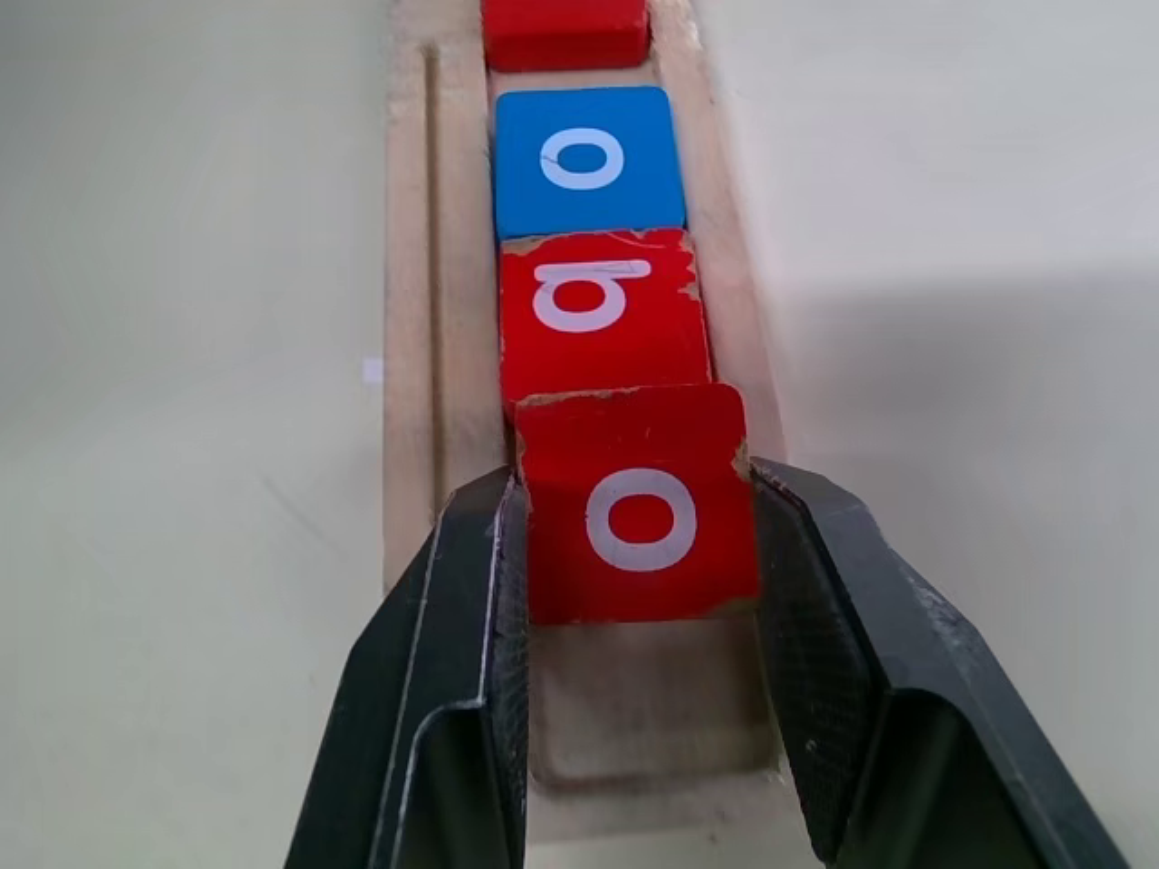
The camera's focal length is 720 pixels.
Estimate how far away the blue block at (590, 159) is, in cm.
12.2
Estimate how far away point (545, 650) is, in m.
0.097
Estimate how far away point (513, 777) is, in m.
0.066
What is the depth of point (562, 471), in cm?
9.5
